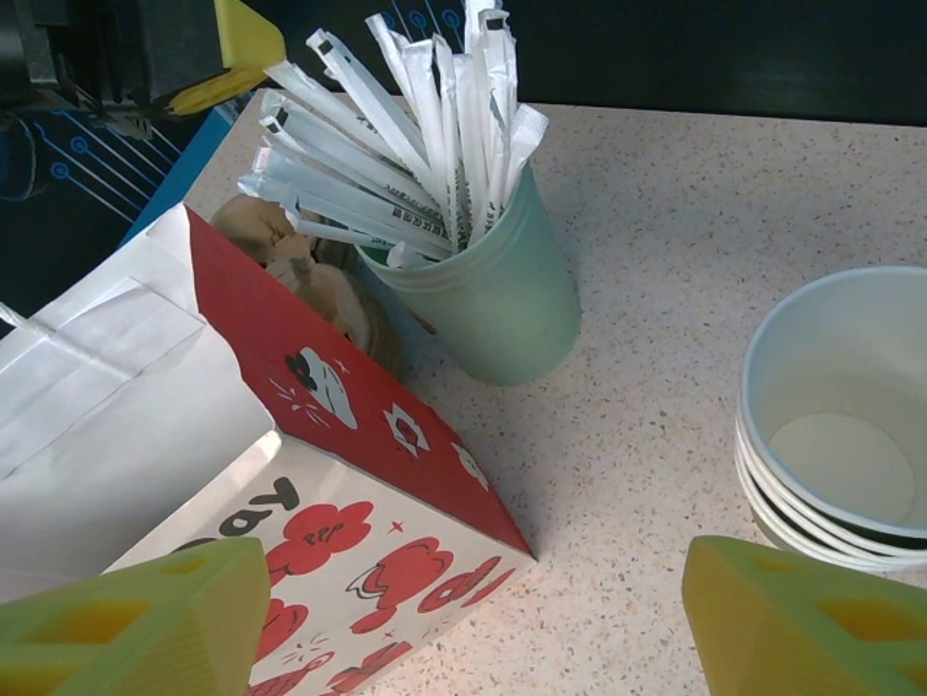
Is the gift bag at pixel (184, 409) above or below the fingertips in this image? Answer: Above.
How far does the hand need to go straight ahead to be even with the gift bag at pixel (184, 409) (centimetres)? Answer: 16.3cm.
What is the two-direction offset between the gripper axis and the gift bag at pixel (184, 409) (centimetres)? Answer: 13.8cm left, 7.2cm down.
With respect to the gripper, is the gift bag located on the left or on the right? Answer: Left.
